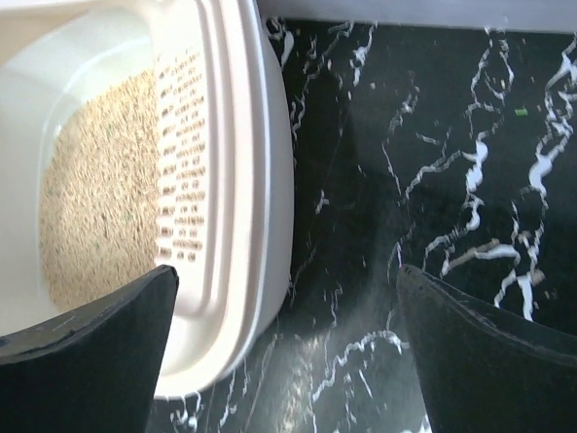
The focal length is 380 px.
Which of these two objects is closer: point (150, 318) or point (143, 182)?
point (150, 318)

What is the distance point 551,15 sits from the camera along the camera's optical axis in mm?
204

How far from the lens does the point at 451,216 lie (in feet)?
0.766

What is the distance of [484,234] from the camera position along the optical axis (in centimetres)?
22.4

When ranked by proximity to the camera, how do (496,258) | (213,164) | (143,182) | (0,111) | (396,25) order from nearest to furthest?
(213,164) < (496,258) < (396,25) < (143,182) < (0,111)

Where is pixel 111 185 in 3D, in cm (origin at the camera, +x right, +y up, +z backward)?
(-16.6, 2.9, -35.8)

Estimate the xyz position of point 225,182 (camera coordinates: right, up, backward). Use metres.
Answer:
(-0.032, 0.017, -0.195)

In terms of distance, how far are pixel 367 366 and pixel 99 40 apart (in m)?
0.340

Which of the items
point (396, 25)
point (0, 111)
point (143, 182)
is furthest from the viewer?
point (0, 111)

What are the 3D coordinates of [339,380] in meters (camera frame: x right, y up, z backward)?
(0.035, -0.113, -0.258)

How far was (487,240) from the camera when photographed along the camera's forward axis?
0.730 feet

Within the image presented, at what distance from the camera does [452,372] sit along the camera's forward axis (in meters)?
0.099

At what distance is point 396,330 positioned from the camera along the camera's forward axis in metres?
0.243

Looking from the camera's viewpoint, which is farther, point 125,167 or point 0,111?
point 0,111

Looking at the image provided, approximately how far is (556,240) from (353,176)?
0.412 ft

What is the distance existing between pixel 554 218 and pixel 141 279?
0.700ft

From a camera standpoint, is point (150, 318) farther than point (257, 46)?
No

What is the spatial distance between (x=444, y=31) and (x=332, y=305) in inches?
7.69

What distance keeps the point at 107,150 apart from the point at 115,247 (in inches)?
3.73

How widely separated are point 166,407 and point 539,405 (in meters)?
0.336

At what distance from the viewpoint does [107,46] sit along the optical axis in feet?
1.105

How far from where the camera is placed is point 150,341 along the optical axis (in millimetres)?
121

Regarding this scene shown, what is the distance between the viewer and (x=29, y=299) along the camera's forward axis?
0.389 m
